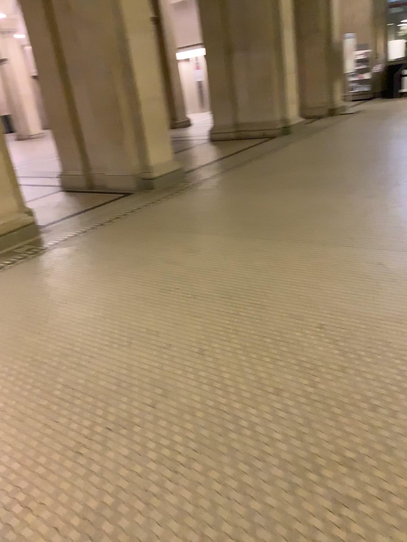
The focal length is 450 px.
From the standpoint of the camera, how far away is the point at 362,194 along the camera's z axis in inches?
183

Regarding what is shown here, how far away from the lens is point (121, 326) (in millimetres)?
2779

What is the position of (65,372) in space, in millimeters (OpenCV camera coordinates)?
(-726, 571, 2389)

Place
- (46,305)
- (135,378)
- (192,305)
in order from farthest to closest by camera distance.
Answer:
1. (46,305)
2. (192,305)
3. (135,378)

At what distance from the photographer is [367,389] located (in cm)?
194

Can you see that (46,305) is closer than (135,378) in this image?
No

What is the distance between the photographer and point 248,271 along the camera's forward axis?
10.8ft

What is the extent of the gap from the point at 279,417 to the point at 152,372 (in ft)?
2.32

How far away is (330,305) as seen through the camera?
2.66m

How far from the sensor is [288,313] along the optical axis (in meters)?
2.64

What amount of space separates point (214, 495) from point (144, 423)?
495 mm

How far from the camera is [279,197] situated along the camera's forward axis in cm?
495

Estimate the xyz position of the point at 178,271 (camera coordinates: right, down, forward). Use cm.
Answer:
(-19, 5, 346)

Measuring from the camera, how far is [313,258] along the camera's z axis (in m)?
3.33

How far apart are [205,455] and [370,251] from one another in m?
2.14

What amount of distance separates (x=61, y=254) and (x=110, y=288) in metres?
1.13

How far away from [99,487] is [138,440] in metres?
0.24

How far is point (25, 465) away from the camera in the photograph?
5.94 ft

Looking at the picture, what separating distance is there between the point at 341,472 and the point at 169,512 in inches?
24.0

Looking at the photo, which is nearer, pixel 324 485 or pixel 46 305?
pixel 324 485

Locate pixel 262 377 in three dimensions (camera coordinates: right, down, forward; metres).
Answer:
(0.29, 0.53, 2.13)

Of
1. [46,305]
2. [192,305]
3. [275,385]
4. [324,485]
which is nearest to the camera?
[324,485]

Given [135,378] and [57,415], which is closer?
[57,415]
